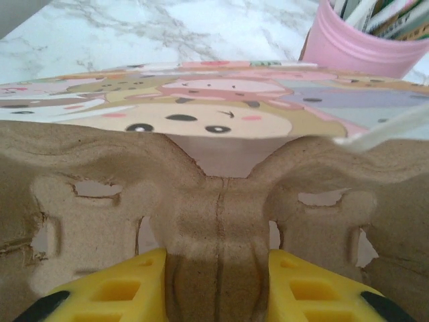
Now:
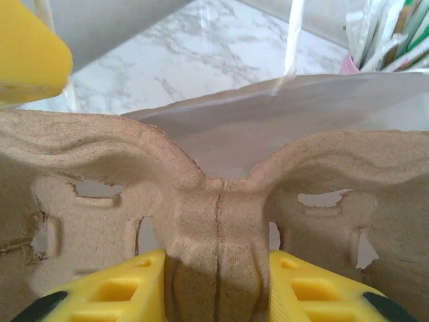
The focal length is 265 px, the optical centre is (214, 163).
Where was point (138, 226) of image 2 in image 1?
moved
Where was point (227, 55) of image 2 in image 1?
[167, 21]
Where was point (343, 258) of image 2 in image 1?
moved
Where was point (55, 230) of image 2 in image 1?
moved
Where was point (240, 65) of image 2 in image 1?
[184, 33]
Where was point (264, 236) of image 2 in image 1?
moved
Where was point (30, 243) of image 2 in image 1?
moved
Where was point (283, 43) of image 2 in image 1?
[232, 0]
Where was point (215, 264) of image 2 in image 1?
moved
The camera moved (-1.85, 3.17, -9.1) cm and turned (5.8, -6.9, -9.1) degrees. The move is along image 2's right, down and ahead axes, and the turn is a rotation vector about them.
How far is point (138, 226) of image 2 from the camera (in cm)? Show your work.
In image 1: it moved, so can't triangulate
Depth by eye ≈ 10.3 cm
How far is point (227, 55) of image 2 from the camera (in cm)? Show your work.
In image 1: (167, 21)
Lens distortion: small
With the camera's turn undone = (167, 21) rotated by (-5.8, 6.9, 9.1) degrees = (220, 52)
Shift in x = 220 − 227 = -7 px, too small to triangulate
Depth by eye ≈ 56.8 cm
